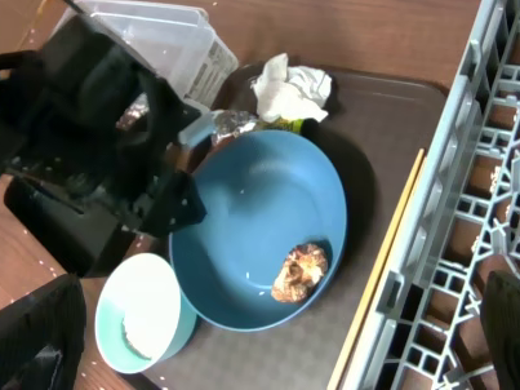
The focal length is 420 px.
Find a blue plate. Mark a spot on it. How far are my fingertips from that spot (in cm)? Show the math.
Where the fingertips would meet: at (285, 309), depth ≈ 9.5 cm
Blue plate: at (269, 184), depth ≈ 47.5 cm
Forward = object depth − fingertip depth = 47.5 − 9.5 = 38.0 cm
Right of the fingertips ≈ -1.9 cm
Down from the fingertips ≈ -0.3 cm
Distance = √(forward² + right² + down²) = √(38.0² + (-1.9)² + (-0.3)²) = 38.0 cm
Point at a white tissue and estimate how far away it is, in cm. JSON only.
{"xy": [292, 91], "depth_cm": 48.6}
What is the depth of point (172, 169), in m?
0.37
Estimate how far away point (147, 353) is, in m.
0.46
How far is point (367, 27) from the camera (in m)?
0.51
